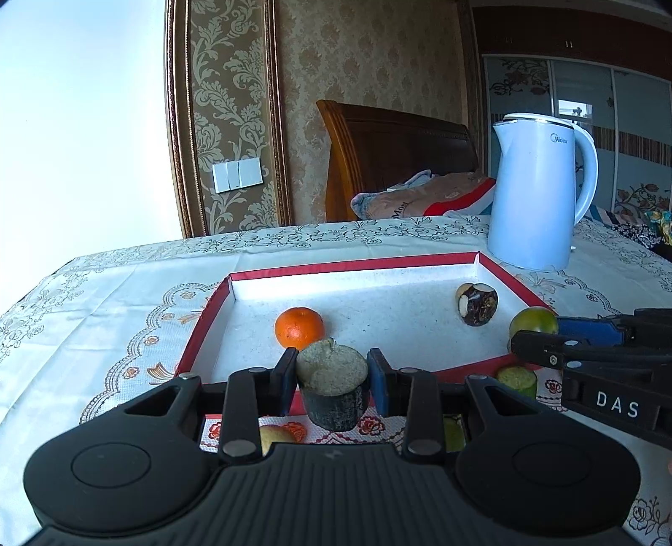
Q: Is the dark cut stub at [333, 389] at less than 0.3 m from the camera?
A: Yes
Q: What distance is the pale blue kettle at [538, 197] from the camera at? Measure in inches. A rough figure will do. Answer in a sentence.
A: The camera sees the pale blue kettle at [538, 197] at a depth of 15 in.
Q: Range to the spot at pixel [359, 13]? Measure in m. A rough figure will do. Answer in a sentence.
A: The camera is separated from the spot at pixel [359, 13] by 1.21 m.
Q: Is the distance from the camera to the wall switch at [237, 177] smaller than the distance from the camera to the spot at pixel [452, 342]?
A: No
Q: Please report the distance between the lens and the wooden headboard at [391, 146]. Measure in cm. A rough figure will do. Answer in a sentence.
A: In this image, the depth of the wooden headboard at [391, 146] is roughly 146 cm.
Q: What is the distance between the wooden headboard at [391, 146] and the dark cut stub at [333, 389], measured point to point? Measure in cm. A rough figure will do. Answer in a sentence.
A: The real-world distance between the wooden headboard at [391, 146] and the dark cut stub at [333, 389] is approximately 152 cm.
